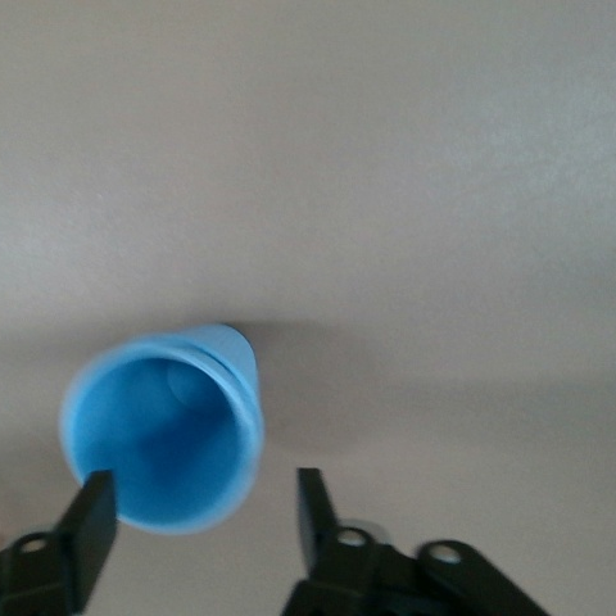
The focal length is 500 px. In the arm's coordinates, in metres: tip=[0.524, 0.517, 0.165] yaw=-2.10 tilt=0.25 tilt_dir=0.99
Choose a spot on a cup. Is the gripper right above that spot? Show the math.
Cup: pixel (162, 411)
Spot straight below the gripper: (237, 442)
Offset right in the image ≈ -0.059 m
Offset up in the image ≈ -0.009 m, after correcting for the viewing angle (in raw pixels, the point is above the landing spot)
Image right, in the arm's axes = (cos(yaw), sin(yaw)) = (cos(-2.10), sin(-2.10)) = (-0.505, -0.863)
Image up, in the arm's axes = (-sin(yaw), cos(yaw)) = (0.863, -0.505)
Move = offset right · image right + offset up · image up = -0.059 · (-0.505, -0.863) + (-0.009) · (0.863, -0.505) = (0.022, 0.055) m
Goal = tip + move = (0.524, 0.517) + (0.022, 0.055) = (0.546, 0.572) m
Length of the move = √(0.022² + 0.055²) = 0.059 m
Lined up (within 0.02 m)? 0.059 ≥ 0.02, so no
